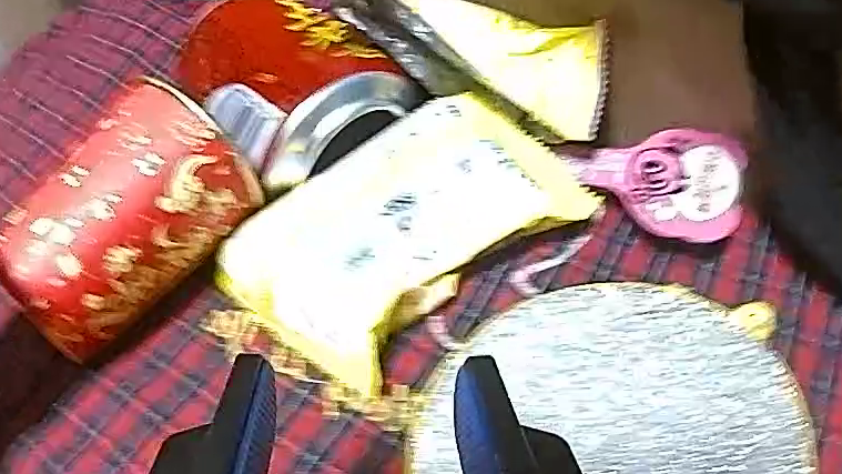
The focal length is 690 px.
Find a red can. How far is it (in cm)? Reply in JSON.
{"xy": [153, 190], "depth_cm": 20.2}
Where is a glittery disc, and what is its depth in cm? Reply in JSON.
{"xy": [671, 405], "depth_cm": 15.5}
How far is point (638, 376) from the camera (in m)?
0.164
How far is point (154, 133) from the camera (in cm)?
20.7
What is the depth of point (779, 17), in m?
0.152
